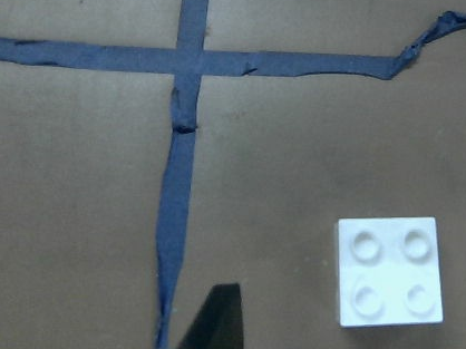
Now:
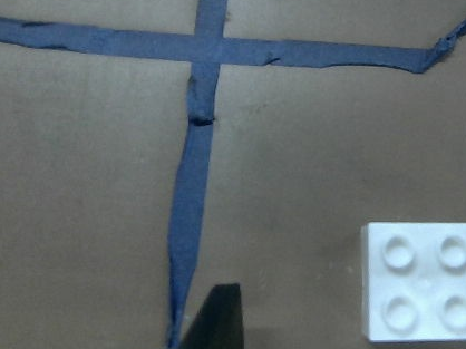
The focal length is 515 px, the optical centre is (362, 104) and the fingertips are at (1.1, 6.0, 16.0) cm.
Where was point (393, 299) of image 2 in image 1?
[361, 288]
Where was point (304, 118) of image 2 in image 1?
[280, 124]
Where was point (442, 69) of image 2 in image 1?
[408, 75]
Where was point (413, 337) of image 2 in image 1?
[379, 322]
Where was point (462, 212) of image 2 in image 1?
[425, 207]
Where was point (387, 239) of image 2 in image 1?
[355, 233]
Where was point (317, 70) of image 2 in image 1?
[291, 79]
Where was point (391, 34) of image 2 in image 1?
[361, 43]
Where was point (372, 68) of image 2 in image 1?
[344, 76]
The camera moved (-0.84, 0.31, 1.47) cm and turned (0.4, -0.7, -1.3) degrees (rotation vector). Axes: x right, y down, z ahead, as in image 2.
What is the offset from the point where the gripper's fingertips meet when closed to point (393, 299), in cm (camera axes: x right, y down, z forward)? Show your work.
Match in image 1: (361, 288)
Lens distortion: small
Corrected for the turn = (361, 288) rotated by (-0.4, 0.7, 1.3) degrees = (363, 292)
Disparity in x = 363 − 393 = -30 px
Pixels from centre = 363 − 362 = 1 px
Depth = (focal length × move right − pixels from centre × move ahead) ÷ disparity = (515 × (-0.84) − 1 × 1.47) ÷ (-30) = (-432.6 − 1.47) ÷ (-30) = -434.07 ÷ (-30) = 14.5 cm
Right of the camera = (x − centre x) × depth ÷ focal length = (393 − 362) × 14.5 ÷ 515 = 0.9 cm
Down from the camera = (y − centre y) × depth ÷ focal length = (299 − 104) × 14.5 ÷ 515 = 5.5 cm
From the fingertips = (right, down, depth) − fingertips = (0.9, 5.5, 14.5) − (1.1, 6.0, 16.0) = (-0.2, -0.5, -1.5) cm
Between the fingers? yes
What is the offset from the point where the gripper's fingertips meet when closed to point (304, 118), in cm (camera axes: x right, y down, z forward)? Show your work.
Match in image 1: (280, 124)
Lens distortion: small
Corrected for the turn = (280, 124) rotated by (-0.4, 0.7, 1.3) degrees = (286, 126)
Disparity in x = 286 − 304 = -18 px
Pixels from centre = 286 − 362 = -76 px
Depth = (focal length × move right − pixels from centre × move ahead) ÷ disparity = (515 × (-0.84) − (-76) × 1.47) ÷ (-18) = (-432.6 − (-111.72)) ÷ (-18) = -320.88 ÷ (-18) = 17.8 cm
Right of the camera = (x − centre x) × depth ÷ focal length = (304 − 362) × 17.8 ÷ 515 = -2.0 cm
Down from the camera = (y − centre y) × depth ÷ focal length = (118 − 104) × 17.8 ÷ 515 = 0.5 cm
From the fingertips = (right, down, depth) − fingertips = (-2.0, 0.5, 17.8) − (1.1, 6.0, 16.0) = (-3.1, -5.5, 1.8) cm
Between the fingers? no
